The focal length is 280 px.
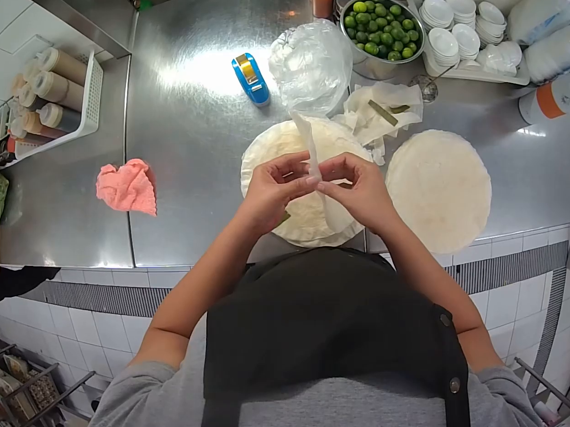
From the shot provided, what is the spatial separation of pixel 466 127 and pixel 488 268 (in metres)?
1.65

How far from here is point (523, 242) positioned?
1.37 metres

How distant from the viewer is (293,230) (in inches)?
22.62

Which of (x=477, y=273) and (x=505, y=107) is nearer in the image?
(x=505, y=107)

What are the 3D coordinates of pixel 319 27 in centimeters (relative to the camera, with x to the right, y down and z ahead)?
(7.5, -39.7, 49.9)

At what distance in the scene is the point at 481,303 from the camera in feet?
4.75

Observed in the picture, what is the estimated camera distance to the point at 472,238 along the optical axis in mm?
518

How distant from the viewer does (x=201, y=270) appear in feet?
1.27

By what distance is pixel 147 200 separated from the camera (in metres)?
0.61

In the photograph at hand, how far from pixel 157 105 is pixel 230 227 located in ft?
1.38

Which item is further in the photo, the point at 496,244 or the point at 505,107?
the point at 496,244

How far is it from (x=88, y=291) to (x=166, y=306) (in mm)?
1826

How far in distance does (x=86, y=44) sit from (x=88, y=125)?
0.22 m

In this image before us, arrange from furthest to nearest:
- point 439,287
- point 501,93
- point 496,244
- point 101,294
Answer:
point 101,294 > point 496,244 > point 501,93 > point 439,287

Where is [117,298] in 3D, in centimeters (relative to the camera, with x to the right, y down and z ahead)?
(-112.4, 57.2, 158.7)

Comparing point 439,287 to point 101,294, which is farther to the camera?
point 101,294

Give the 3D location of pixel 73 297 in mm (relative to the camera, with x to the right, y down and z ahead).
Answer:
(-1620, 643, 1637)

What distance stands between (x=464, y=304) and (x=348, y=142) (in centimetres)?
38.4

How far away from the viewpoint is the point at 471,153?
515 millimetres

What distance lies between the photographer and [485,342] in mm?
285

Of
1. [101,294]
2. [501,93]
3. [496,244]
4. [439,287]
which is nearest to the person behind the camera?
[439,287]

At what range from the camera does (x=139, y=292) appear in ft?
5.19

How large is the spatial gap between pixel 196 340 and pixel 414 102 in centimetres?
60.5
